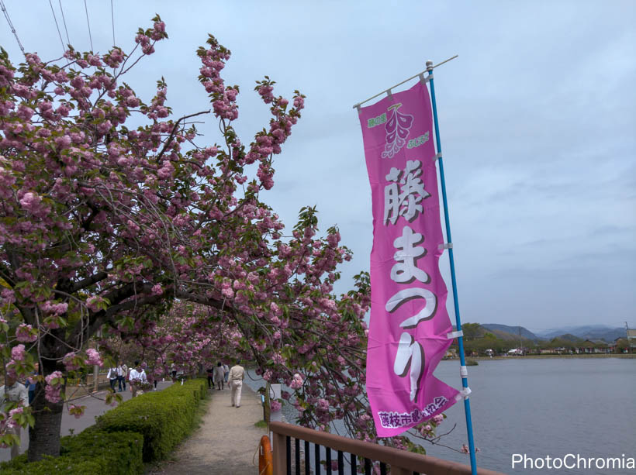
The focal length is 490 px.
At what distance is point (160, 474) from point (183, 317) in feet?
11.0

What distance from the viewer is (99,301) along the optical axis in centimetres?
424

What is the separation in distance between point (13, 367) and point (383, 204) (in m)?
3.11

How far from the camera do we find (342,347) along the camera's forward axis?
20.4 feet

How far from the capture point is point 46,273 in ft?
16.7

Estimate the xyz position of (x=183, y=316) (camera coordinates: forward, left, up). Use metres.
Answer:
(11.08, 3.07, -1.80)

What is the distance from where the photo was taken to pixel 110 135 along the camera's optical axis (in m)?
6.37

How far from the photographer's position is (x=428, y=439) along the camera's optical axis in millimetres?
5684

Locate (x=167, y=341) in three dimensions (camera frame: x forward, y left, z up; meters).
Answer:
(8.27, 2.57, -1.77)

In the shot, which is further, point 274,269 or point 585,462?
point 585,462

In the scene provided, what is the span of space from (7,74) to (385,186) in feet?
15.1

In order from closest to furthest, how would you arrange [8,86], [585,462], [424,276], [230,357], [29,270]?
[424,276], [29,270], [8,86], [230,357], [585,462]

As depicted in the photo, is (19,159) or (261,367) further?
(261,367)

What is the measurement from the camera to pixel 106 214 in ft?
18.9

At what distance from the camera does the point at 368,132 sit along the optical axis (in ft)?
13.6

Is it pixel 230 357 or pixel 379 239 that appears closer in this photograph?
pixel 379 239

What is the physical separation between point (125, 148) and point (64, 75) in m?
1.84

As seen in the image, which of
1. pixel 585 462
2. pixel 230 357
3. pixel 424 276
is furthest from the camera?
pixel 585 462

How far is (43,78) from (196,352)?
5.62 m

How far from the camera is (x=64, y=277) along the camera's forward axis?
18.2 ft

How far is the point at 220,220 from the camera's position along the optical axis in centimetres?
668

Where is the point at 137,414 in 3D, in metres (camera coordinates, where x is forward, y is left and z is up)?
(9.53, 3.54, -3.49)

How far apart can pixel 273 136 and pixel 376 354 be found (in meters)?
3.82
